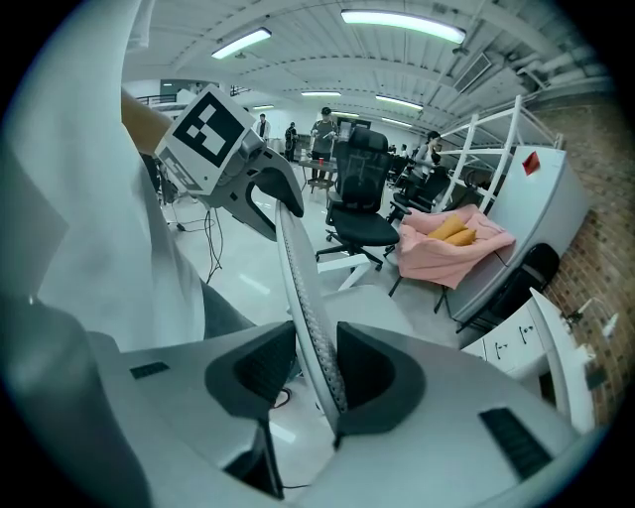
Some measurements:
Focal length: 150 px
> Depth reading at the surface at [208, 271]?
114.7 centimeters
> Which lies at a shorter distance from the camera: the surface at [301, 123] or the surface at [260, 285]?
The surface at [260, 285]
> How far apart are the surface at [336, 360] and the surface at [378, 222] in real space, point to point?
126.2 centimeters
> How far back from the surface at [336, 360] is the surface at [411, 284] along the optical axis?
123.2 centimeters
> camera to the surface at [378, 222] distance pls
121.0 centimeters
